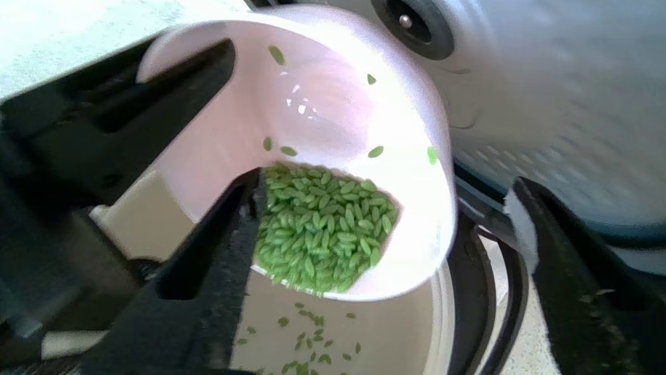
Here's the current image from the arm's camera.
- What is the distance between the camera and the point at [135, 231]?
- around 10.8 inches
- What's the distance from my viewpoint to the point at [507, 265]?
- around 10.6 inches
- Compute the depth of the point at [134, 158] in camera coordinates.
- around 5.7 inches
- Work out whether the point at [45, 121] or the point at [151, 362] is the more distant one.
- the point at [45, 121]
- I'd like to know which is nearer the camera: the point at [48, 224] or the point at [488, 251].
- the point at [48, 224]
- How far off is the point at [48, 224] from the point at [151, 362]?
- around 3.2 inches
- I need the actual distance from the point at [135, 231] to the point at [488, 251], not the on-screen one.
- around 9.4 inches
